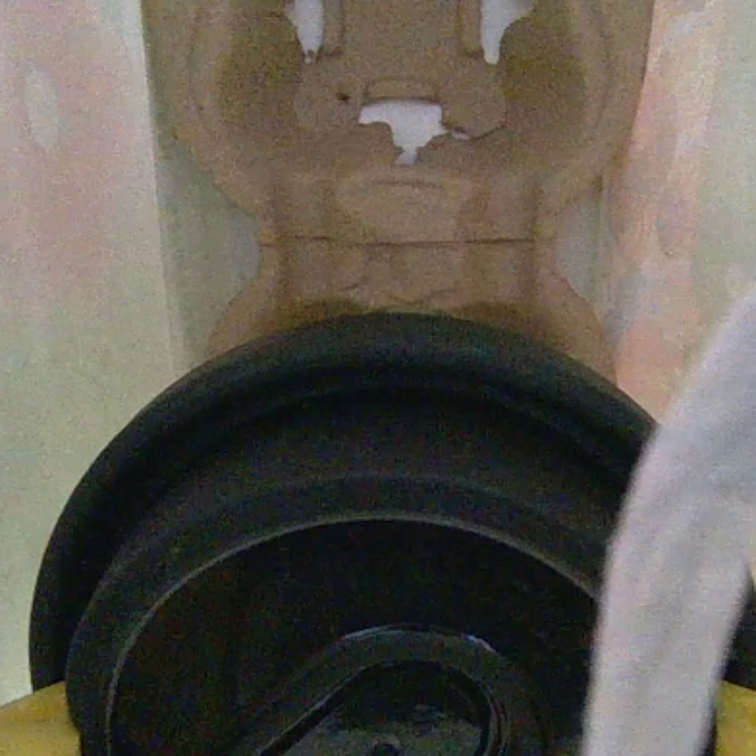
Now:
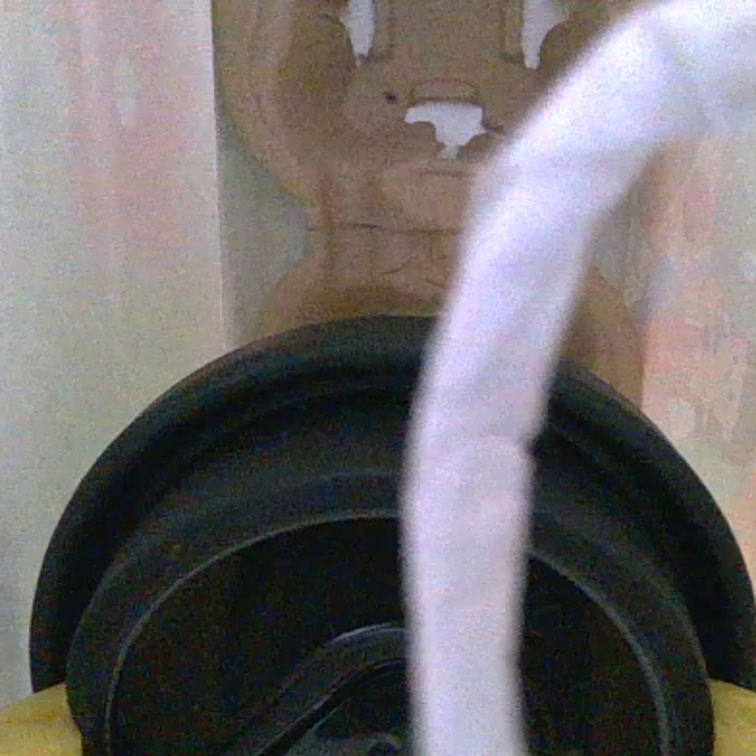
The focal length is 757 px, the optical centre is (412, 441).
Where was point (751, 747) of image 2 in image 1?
on the gripper
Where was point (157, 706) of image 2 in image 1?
on the gripper
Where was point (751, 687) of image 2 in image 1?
on the gripper
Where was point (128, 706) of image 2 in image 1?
on the gripper
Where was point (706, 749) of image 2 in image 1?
on the gripper
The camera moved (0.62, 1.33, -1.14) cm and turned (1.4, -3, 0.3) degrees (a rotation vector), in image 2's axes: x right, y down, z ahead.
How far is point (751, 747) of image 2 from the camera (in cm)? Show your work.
Same point in image 1: it moves with the camera, so can't triangulate
Estimated depth ≈ 7.6 cm
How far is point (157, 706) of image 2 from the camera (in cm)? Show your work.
Same point in image 1: it moves with the camera, so can't triangulate
Estimated depth ≈ 8.5 cm
